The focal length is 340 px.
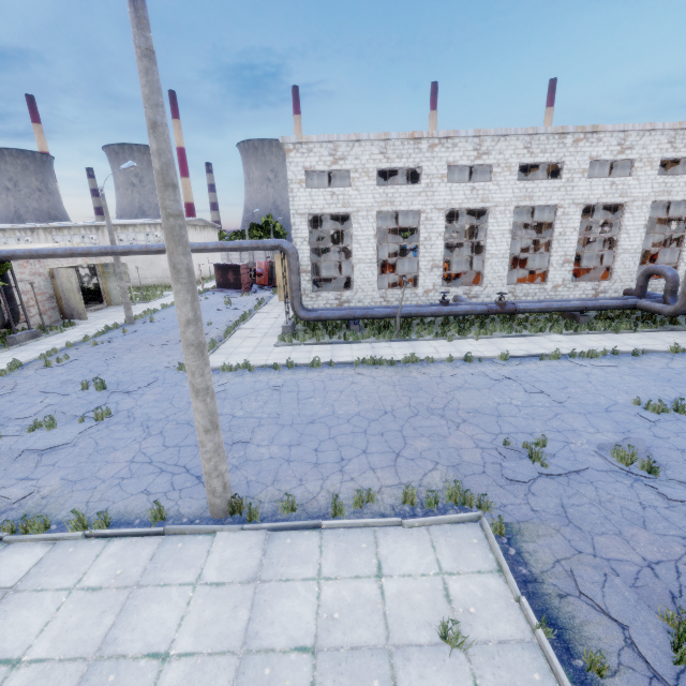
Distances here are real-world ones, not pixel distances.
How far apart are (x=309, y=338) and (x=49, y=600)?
1458 cm

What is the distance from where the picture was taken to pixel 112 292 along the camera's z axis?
103 feet

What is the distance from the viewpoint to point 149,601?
5336 millimetres

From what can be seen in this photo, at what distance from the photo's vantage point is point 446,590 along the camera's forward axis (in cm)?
535

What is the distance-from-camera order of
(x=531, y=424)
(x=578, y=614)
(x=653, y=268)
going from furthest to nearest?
(x=653, y=268), (x=531, y=424), (x=578, y=614)

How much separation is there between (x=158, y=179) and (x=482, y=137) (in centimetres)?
2219

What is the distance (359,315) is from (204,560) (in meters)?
15.2

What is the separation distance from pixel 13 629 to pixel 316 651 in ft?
14.7

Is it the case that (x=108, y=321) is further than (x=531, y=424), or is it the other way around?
(x=108, y=321)

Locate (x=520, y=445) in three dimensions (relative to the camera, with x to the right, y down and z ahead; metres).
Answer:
(4.61, 2.66, 8.91)

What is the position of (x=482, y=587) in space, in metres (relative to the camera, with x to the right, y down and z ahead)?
(2.19, 3.83, 5.36)

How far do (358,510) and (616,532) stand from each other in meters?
4.73

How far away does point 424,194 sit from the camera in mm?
22094

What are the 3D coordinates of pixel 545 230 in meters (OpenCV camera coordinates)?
(23.49, -13.02, 39.88)

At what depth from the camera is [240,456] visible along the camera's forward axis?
889 cm

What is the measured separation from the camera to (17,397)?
1298 centimetres

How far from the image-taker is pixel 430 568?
18.7ft

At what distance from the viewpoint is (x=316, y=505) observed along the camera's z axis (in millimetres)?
7148

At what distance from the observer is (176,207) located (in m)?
5.32

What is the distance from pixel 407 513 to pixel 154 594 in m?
4.54

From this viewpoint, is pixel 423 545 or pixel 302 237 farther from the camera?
pixel 302 237

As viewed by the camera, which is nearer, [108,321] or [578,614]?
[578,614]

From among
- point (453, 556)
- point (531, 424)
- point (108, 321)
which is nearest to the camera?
point (453, 556)
